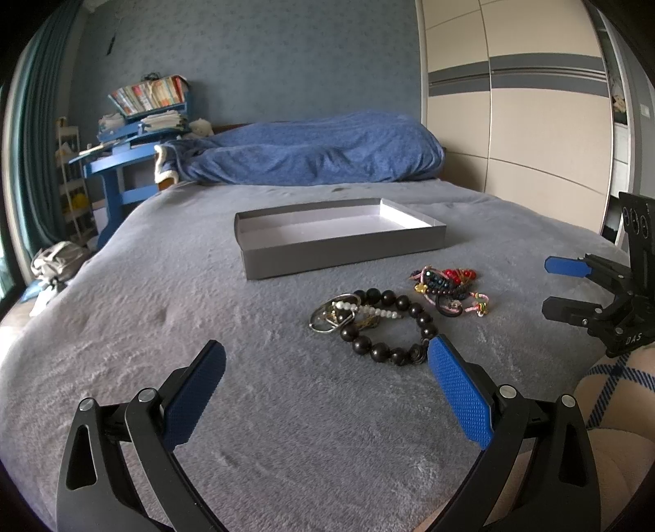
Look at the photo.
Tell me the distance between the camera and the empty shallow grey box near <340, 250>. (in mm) Looks like 292 mm.
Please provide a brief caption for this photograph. Beaded jewellery and an open box on a bed
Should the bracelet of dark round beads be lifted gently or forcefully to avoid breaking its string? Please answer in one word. Gently
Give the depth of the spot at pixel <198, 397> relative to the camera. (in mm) 77 mm.
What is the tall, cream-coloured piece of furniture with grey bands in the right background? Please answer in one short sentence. It is a wardrobe.
